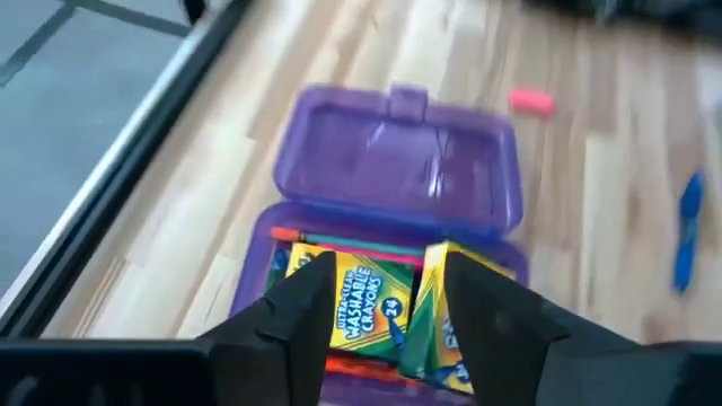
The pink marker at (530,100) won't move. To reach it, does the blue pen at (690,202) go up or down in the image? up
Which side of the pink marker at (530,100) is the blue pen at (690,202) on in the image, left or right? right
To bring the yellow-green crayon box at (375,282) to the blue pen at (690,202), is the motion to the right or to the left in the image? right
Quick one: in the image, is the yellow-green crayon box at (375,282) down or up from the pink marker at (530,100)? down
